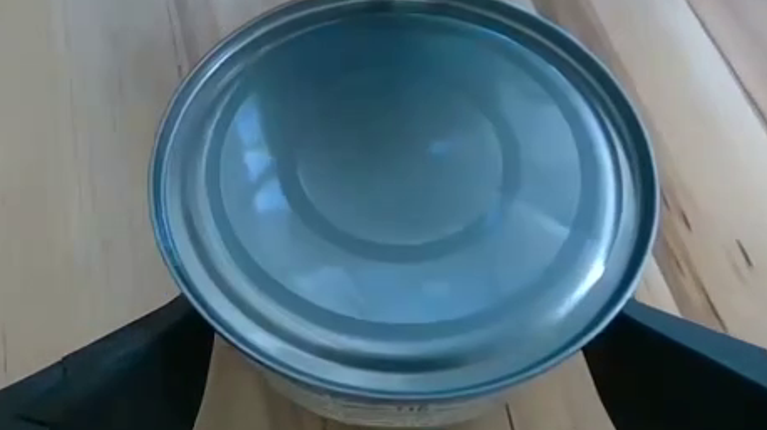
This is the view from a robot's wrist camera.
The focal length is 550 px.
Give your best guess for how wide the tin is. (in centimetres) Tell me briefly. Answer: It measures about 7.9 centimeters.
